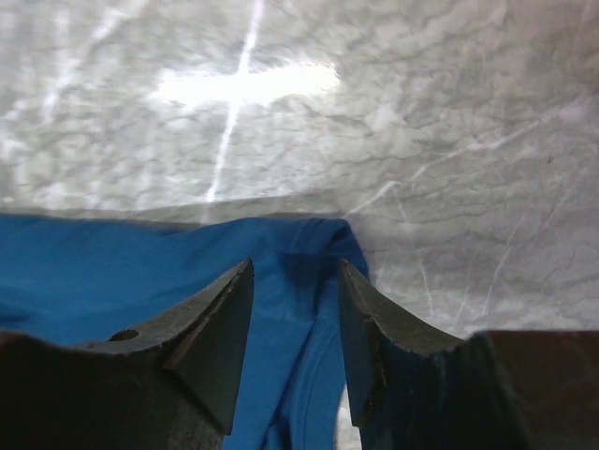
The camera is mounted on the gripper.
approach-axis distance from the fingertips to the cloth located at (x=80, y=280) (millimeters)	33
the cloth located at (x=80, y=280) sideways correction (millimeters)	left by 133
